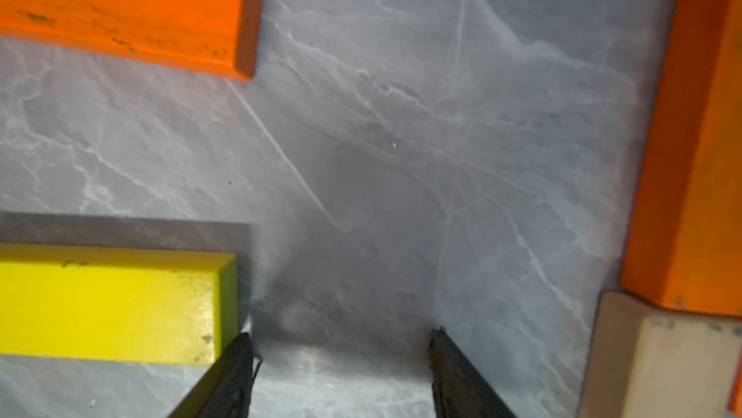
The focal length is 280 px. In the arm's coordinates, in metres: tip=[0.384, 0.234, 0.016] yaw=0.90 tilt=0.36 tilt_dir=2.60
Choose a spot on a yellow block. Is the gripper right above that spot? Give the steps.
Yellow block: at (83, 304)
Where the gripper would land: (344, 337)
Gap right in the picture ≈ -0.084 m
Gap up in the picture ≈ 0.016 m
Picture right, in the arm's axes = (cos(yaw), sin(yaw)) = (cos(0.90), sin(0.90)) = (0.622, 0.783)
Picture up, in the arm's axes = (-sin(yaw), cos(yaw)) = (-0.783, 0.622)
Move = gap right × picture right + gap up × picture up = -0.084 × (0.622, 0.783) + 0.016 × (-0.783, 0.622) = (-0.065, -0.056) m
Goal = tip + move = (0.384, 0.234) + (-0.065, -0.056) = (0.319, 0.178) m
Length of the move = √((-0.065)² + (-0.056)²) = 0.086 m
Lined up (within 0.02 m)? 0.086 ≥ 0.02, so no
